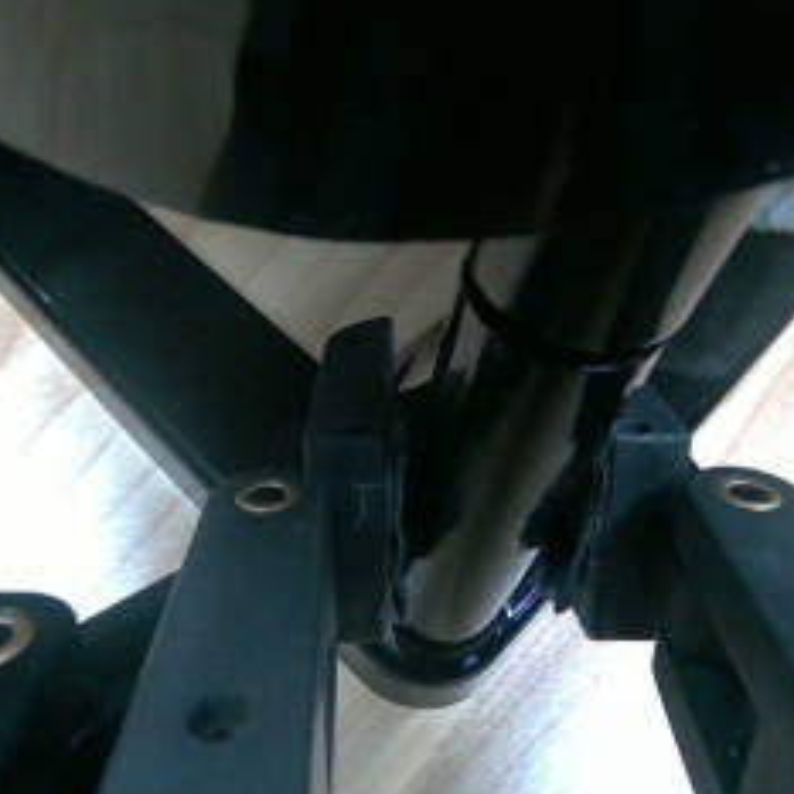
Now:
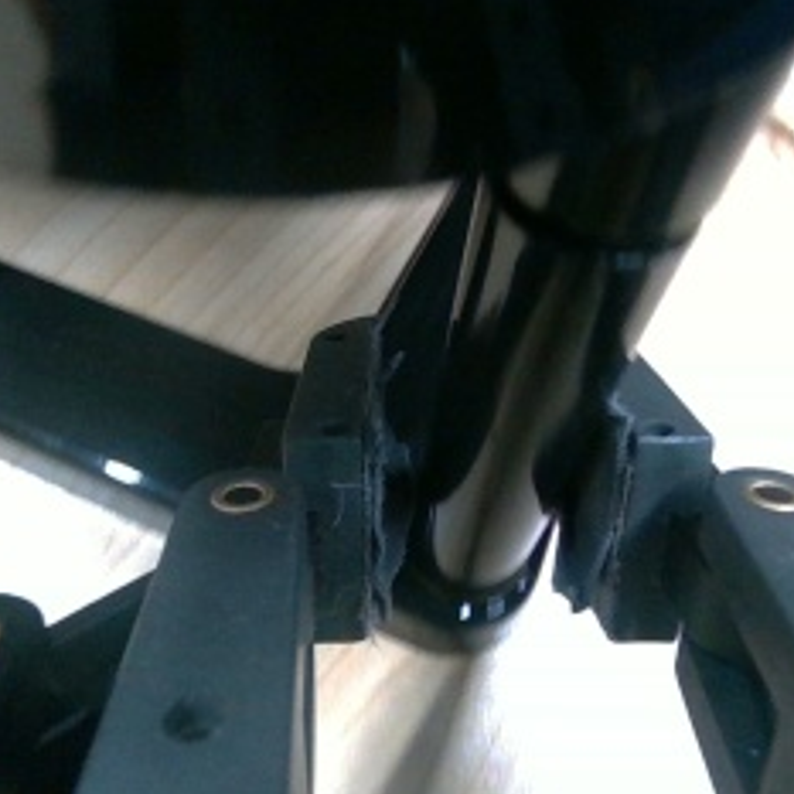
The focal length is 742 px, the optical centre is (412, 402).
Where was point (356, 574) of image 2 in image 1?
on the gripper
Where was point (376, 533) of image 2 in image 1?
on the gripper
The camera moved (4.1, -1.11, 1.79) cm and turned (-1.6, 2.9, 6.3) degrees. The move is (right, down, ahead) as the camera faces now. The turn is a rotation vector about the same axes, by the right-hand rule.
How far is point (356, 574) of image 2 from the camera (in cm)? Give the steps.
In image 1: it moves with the camera, so can't triangulate
Depth by eye ≈ 8.3 cm
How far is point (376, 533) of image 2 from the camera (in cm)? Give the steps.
In image 1: it moves with the camera, so can't triangulate
Depth by eye ≈ 8.5 cm
